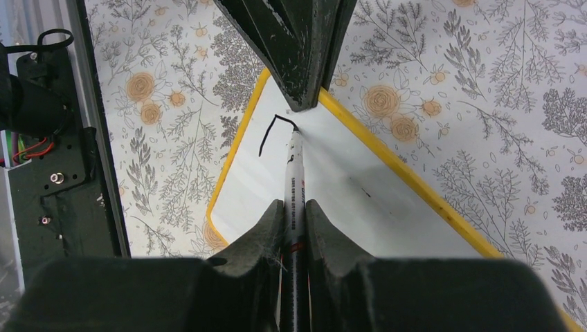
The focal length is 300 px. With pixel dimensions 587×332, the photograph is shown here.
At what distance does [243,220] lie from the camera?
27.2cm

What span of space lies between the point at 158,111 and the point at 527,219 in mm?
436

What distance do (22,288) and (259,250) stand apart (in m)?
0.45

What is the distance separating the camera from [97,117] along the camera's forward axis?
0.39 metres

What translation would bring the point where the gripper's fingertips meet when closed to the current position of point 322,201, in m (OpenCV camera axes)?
(0.018, 0.003, 0.048)

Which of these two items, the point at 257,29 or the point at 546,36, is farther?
the point at 546,36

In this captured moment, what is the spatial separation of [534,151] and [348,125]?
0.896ft

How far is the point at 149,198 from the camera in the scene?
36.1 cm

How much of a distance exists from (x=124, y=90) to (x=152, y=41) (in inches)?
2.96

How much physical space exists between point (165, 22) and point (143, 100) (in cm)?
11.0

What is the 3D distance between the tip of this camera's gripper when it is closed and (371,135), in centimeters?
5.4

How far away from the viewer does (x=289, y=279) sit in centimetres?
10.4

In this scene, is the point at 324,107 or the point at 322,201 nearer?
the point at 324,107

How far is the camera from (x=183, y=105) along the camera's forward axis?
37.3 centimetres

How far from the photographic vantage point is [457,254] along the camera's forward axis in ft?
0.50

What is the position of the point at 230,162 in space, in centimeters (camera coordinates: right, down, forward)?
(-5.3, -0.6, 24.2)

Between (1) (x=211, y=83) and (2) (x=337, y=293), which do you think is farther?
(1) (x=211, y=83)

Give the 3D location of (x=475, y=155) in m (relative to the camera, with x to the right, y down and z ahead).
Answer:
(0.194, -0.015, 0.320)

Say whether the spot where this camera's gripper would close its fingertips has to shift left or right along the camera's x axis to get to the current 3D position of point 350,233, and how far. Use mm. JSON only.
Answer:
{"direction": "right", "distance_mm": 36}

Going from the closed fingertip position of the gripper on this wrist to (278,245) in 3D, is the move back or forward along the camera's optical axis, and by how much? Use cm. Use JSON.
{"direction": "back", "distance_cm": 4.7}

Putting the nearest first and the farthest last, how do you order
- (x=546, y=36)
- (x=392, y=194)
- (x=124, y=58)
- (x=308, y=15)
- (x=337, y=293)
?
(x=337, y=293) < (x=308, y=15) < (x=392, y=194) < (x=546, y=36) < (x=124, y=58)

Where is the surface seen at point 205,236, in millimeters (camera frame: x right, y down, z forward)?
(-105, 77, 346)

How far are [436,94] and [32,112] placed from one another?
1.503ft

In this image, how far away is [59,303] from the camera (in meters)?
0.03

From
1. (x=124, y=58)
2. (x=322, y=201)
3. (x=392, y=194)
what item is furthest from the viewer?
(x=124, y=58)

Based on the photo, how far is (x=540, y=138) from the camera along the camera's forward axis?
0.32m

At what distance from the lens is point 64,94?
0.39 meters
